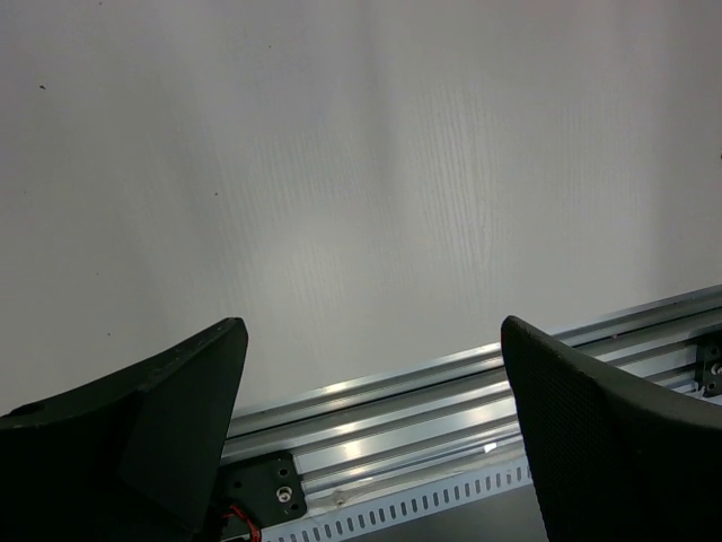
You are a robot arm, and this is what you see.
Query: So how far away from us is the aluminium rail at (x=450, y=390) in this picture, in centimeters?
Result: 40.3 centimetres
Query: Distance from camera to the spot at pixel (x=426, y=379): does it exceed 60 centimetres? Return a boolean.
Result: False
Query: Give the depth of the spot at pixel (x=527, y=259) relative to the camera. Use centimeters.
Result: 37.5 centimetres
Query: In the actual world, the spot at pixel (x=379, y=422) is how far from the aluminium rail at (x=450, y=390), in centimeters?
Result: 7.1 centimetres
